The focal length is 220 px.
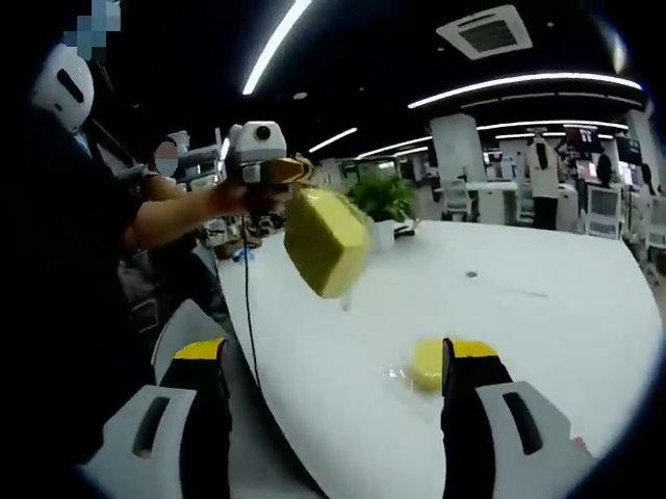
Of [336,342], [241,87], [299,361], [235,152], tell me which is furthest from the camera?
[241,87]

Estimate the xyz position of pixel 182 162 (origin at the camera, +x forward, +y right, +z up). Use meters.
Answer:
(2.004, -1.792, 0.983)

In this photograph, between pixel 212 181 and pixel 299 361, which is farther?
pixel 212 181

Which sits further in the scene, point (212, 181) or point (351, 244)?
point (212, 181)

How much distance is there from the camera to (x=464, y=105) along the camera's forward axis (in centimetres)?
362.7

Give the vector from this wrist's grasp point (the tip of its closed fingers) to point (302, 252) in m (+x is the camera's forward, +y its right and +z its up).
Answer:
(0.068, -0.040, 0.050)

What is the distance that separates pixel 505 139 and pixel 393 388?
6374 mm

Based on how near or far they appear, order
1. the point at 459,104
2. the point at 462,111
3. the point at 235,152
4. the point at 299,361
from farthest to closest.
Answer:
the point at 462,111
the point at 459,104
the point at 299,361
the point at 235,152

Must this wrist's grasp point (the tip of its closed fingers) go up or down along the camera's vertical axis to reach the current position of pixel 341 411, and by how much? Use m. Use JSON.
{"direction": "down", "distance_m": 0.188}

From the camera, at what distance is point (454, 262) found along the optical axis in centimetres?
64.9

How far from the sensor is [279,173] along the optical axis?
21.2 cm

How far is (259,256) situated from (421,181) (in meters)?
4.810

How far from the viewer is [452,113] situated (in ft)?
13.280

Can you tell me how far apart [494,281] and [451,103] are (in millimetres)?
5137

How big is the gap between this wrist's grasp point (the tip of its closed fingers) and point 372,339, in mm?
319

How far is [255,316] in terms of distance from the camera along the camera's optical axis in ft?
1.908

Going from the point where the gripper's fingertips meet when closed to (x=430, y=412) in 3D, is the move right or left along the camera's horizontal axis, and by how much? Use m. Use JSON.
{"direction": "right", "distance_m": 0.120}

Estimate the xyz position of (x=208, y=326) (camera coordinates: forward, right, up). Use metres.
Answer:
(0.406, -0.279, -0.180)

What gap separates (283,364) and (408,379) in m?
0.236

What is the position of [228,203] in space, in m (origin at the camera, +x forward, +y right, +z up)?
(0.312, -0.166, 0.067)

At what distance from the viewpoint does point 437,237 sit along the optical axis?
3.036 ft

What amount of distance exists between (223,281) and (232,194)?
79.3cm

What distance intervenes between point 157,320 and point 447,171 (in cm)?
584.8

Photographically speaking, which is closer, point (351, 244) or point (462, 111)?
point (351, 244)

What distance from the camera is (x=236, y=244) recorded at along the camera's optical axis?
1.515m

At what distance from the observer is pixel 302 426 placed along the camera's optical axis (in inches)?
9.27

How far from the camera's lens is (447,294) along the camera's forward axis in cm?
49.0
